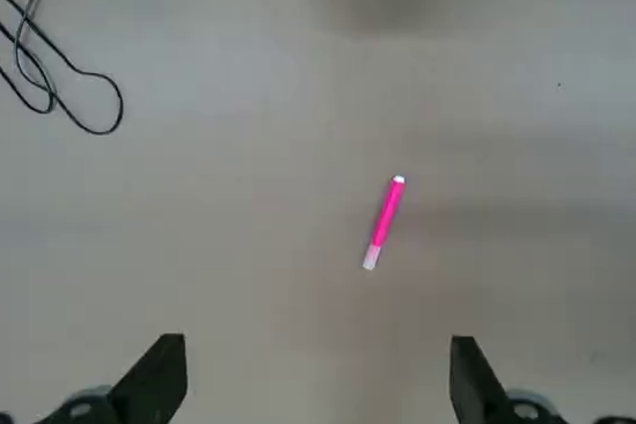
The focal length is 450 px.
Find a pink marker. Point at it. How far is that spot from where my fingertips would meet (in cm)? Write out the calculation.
Where the fingertips would meet: at (321, 342), depth ≈ 15.6 cm
Pink marker: at (395, 192), depth ≈ 58.7 cm
Forward = object depth − fingertip depth = 58.7 − 15.6 = 43.1 cm
Right of the fingertips ≈ 7.4 cm
Down from the fingertips ≈ -5.5 cm
Distance = √(forward² + right² + down²) = √(43.1² + 7.4² + (-5.5)²) = 44.1 cm
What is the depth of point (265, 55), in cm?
56.1
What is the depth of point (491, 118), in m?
0.58
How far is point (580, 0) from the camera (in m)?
0.55
